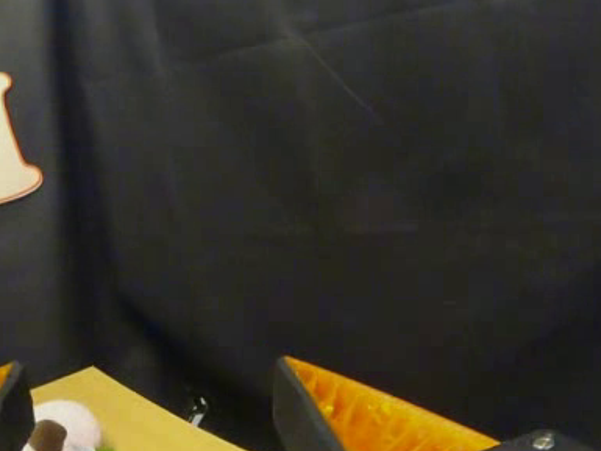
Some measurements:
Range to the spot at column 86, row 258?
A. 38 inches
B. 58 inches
A.
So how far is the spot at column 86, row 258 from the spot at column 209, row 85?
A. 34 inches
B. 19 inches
B.
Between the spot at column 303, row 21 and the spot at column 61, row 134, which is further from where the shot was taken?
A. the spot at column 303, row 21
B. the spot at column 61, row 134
B.
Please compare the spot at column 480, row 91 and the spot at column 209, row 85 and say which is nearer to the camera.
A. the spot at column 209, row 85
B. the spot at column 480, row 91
B.
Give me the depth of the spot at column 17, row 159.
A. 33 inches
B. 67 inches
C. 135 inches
A.
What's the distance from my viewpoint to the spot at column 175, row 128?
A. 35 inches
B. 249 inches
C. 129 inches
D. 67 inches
A.
